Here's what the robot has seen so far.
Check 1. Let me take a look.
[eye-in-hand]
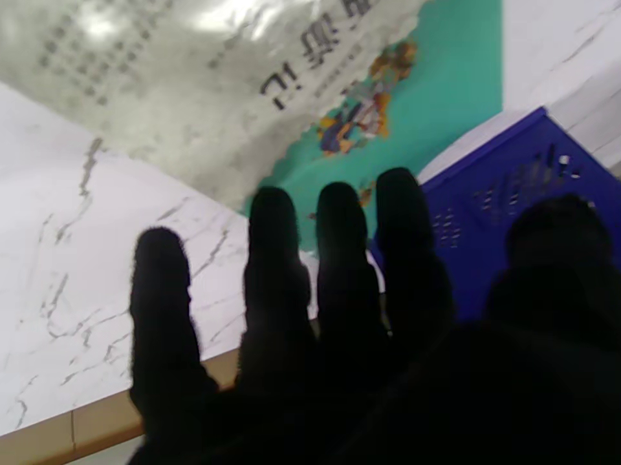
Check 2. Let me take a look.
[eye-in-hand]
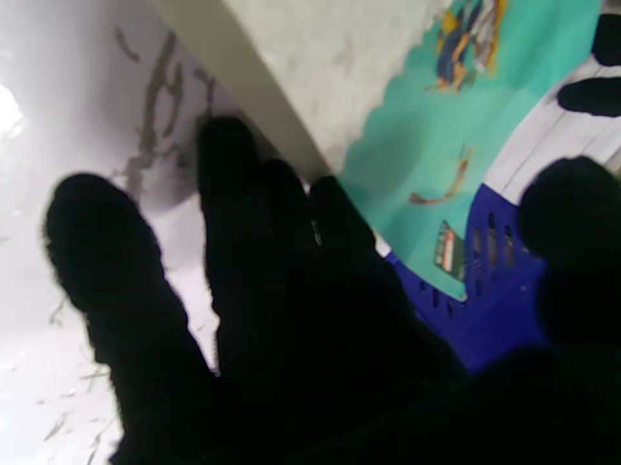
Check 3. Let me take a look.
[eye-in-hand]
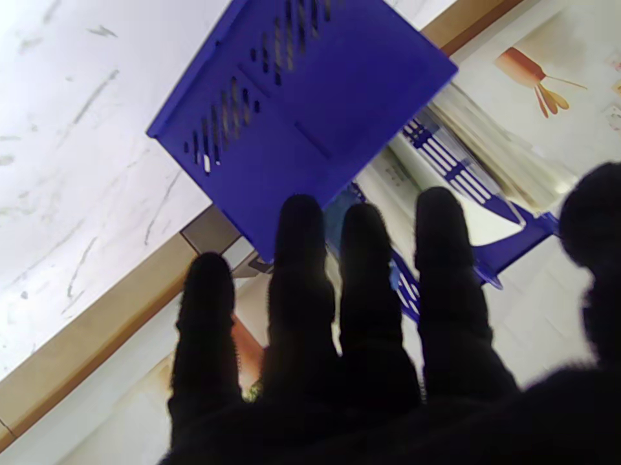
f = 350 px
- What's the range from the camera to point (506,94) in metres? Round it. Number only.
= 0.52
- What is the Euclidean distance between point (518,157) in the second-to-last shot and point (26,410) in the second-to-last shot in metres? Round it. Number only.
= 0.30
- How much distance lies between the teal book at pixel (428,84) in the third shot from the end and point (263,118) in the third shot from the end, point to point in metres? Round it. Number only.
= 0.09
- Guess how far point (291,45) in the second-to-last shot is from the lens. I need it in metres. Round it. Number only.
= 0.10
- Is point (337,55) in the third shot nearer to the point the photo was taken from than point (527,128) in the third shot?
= yes
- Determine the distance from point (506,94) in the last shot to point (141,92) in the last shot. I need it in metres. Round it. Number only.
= 0.51
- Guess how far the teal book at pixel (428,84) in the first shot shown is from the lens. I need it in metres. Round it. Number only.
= 0.19
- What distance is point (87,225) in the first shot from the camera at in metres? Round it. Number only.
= 0.17
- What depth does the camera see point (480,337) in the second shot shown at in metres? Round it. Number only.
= 0.19
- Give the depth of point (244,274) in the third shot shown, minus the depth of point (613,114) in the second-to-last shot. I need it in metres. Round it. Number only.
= 0.34
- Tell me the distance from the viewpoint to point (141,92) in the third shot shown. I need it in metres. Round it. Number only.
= 0.24
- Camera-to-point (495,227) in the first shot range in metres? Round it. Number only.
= 0.25
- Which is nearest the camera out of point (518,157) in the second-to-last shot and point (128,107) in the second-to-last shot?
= point (128,107) in the second-to-last shot
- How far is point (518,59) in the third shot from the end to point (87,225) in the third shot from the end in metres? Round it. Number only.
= 0.25
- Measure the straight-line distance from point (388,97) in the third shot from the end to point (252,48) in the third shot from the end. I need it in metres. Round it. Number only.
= 0.08
